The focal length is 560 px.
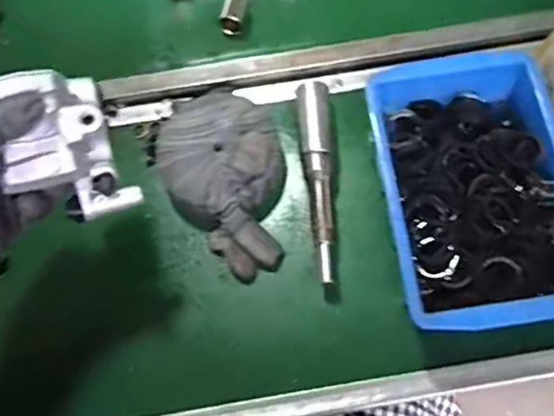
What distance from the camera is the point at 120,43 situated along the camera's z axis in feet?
1.94

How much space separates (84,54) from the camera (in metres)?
0.61

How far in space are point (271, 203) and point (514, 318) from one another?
0.21 m

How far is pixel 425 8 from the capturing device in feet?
1.83

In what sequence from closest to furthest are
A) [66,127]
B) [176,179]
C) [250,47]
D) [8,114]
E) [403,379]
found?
[8,114]
[66,127]
[403,379]
[176,179]
[250,47]

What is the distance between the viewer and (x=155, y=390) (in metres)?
0.44

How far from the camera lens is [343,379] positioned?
41.8 cm

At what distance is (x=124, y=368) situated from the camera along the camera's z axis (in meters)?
0.45

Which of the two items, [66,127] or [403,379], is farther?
[403,379]

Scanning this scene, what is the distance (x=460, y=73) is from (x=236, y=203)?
8.20 inches

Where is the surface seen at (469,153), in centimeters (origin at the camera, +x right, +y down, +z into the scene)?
(14.9, -4.2, 42.4)

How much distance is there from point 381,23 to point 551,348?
13.50 inches

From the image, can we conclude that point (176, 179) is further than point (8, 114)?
Yes

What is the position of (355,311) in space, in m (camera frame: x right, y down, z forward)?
(0.062, 0.080, 0.435)

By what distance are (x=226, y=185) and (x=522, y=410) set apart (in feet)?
2.99

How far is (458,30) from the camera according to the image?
1.636 ft

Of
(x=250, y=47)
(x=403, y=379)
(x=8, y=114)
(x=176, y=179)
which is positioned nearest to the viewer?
(x=8, y=114)

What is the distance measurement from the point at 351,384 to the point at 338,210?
0.460ft

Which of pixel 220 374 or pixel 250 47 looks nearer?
pixel 220 374

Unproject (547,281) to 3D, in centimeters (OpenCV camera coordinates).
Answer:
(19.9, 5.4, 40.2)

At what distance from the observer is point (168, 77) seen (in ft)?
1.68

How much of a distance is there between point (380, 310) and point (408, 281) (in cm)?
5.8

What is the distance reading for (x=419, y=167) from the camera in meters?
0.43
